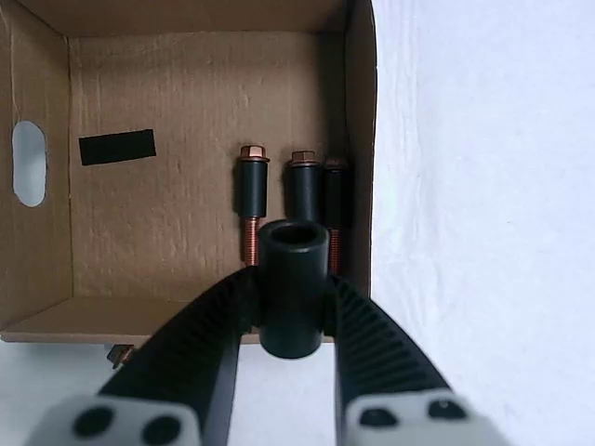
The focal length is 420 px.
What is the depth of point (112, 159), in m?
0.27
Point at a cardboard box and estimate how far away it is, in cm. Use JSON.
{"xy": [358, 140], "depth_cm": 23.0}
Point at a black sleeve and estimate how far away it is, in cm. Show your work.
Position in the image: (293, 303)
Edge pixels: (291, 359), (295, 219)
Size in the image = sqrt((295 - 291)^2 + (359 - 219)^2) = 140 px
True size ≈ 4.4 cm
Depth = focal length * true size / size in the image = 420 * 4.4 / 140 = 13.2 cm
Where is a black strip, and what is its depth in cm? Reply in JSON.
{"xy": [115, 146], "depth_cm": 26.4}
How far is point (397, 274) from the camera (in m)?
0.26
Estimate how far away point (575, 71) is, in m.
0.25
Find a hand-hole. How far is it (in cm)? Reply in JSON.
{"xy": [27, 163], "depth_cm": 27.1}
